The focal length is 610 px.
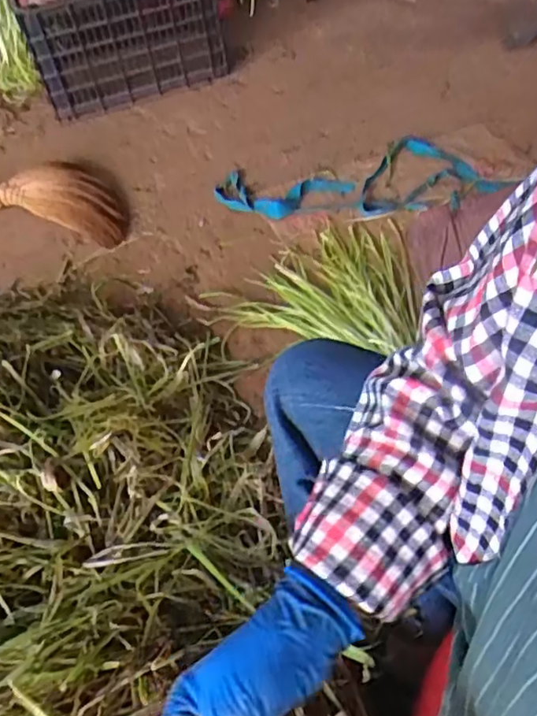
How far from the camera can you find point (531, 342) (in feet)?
0.954

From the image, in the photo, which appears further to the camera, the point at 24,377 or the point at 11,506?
the point at 24,377

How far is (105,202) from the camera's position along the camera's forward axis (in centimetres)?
131.8

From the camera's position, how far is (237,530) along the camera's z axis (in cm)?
80.9

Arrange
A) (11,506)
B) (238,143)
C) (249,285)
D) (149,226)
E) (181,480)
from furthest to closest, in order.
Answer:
(238,143) → (149,226) → (249,285) → (181,480) → (11,506)

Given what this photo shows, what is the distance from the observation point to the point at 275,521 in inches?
32.80

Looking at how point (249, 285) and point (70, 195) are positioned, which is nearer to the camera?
point (249, 285)

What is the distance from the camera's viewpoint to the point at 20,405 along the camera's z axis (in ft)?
2.878

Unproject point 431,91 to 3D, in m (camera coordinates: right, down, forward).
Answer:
(0.404, -0.661, 1.526)

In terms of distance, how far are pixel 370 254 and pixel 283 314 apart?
0.226 meters

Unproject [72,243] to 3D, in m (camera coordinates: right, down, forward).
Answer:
(-0.404, -0.235, 1.272)

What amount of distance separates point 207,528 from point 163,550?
2.48 inches

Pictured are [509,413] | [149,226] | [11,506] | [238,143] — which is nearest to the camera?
[509,413]

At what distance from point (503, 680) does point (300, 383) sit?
11.41 inches

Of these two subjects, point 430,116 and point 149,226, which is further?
point 430,116

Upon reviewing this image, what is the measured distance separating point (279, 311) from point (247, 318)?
5.8 centimetres

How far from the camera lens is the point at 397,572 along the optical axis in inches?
14.41

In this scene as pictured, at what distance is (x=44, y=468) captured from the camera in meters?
0.802

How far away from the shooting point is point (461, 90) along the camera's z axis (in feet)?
4.895

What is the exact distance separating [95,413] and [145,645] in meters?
0.408

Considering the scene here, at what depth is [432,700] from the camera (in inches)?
22.52

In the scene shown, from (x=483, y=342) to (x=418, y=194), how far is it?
984 millimetres

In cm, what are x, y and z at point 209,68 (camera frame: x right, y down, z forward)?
(-15.3, -74.5, 159.4)
